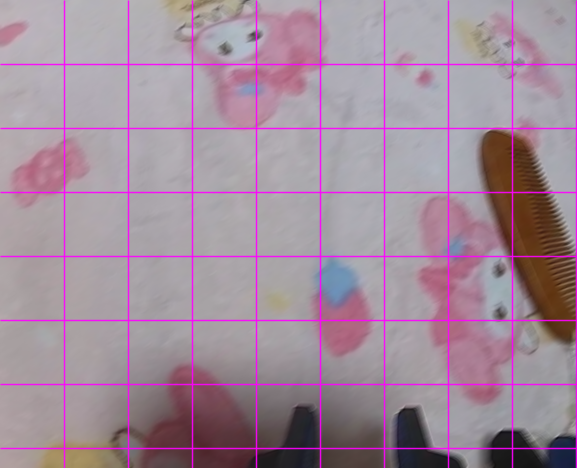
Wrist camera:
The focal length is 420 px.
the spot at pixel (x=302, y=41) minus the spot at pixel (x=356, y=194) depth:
1.1 in
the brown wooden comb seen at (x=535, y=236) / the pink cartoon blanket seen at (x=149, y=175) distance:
7.1 in
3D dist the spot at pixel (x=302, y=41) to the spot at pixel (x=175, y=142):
3.5 in
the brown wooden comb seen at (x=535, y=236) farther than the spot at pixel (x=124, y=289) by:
2.0 in
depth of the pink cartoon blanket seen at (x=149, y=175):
6.1 in
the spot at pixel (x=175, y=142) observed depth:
6.4 in
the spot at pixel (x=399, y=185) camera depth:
7.2 in
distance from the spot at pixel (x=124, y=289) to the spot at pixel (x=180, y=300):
0.8 in
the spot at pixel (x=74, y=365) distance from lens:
4.7 in
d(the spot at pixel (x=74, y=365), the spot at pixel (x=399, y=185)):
5.8 in
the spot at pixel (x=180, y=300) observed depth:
5.5 in
